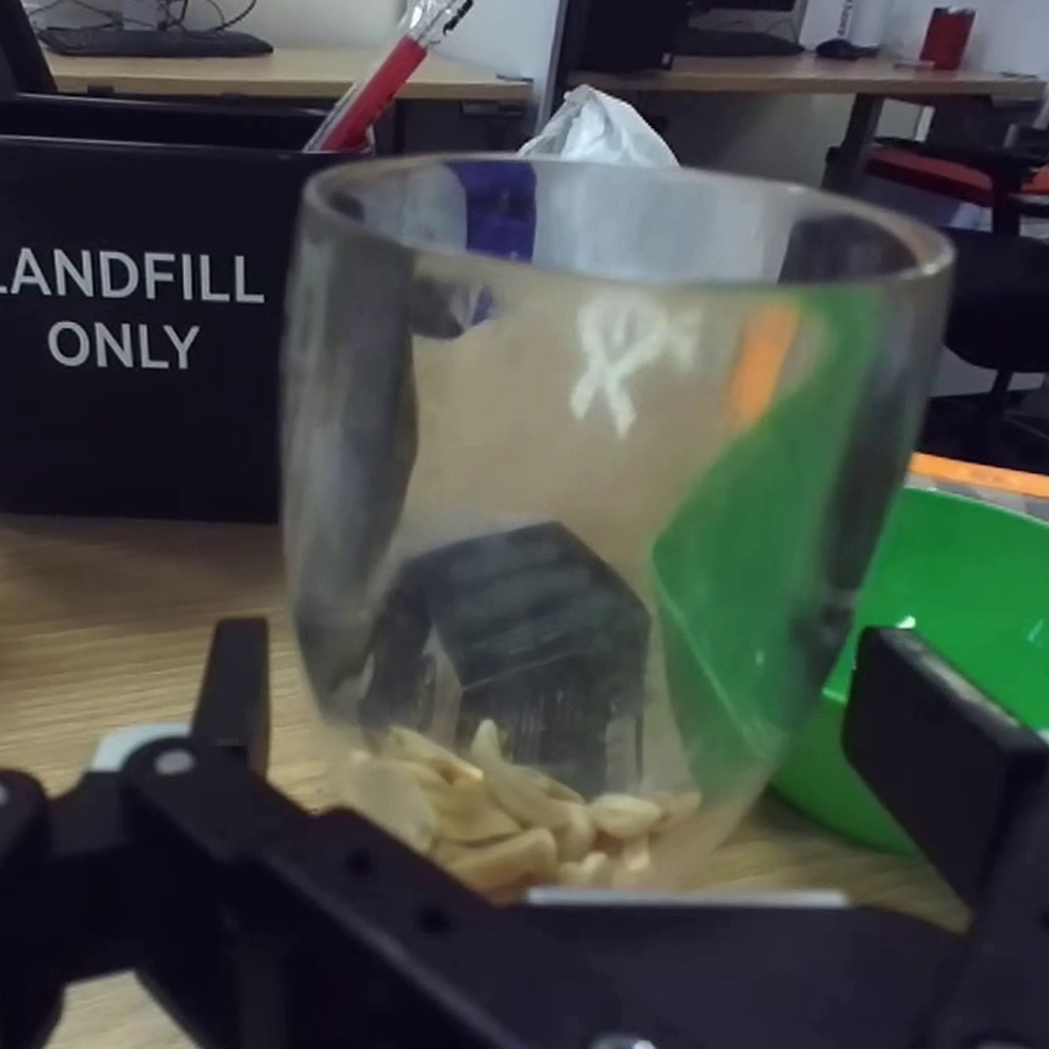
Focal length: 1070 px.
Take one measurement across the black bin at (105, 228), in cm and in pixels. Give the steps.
Physical size ≈ 19.2 cm
Opposite edges: (100, 514), (115, 99)
Size in pixels = √((115 − 100)² + (514 − 99)²) = 415 px
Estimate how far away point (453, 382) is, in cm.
10.9
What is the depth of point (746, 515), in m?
0.115
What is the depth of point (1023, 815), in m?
0.100
